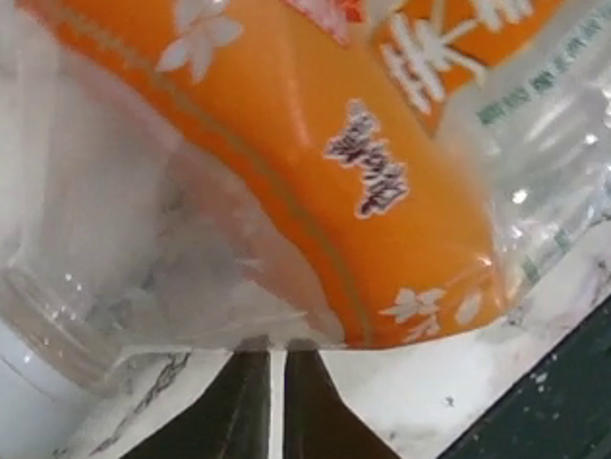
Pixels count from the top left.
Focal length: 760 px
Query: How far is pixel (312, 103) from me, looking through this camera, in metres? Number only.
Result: 0.097
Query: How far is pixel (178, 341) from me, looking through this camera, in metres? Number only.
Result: 0.136
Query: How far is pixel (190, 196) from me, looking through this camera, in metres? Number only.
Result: 0.111
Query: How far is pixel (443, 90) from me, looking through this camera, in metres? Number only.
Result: 0.104
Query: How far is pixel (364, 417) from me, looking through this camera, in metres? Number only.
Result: 0.205
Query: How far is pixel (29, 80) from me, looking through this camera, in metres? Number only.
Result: 0.152
